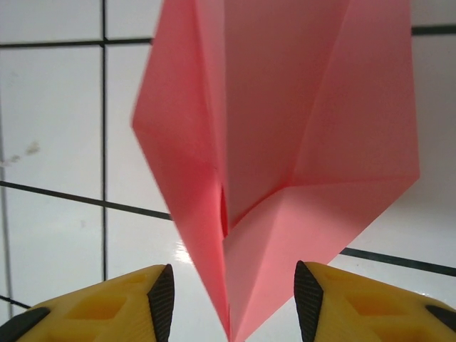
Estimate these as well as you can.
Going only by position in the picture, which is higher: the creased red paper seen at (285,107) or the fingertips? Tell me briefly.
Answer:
The creased red paper seen at (285,107) is higher in the picture.
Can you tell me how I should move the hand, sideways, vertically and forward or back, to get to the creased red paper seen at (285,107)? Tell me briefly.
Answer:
About 2.4 cm to the right, 4.3 cm up and 5.9 cm forward.
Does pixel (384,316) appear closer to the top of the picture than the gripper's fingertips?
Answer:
No.
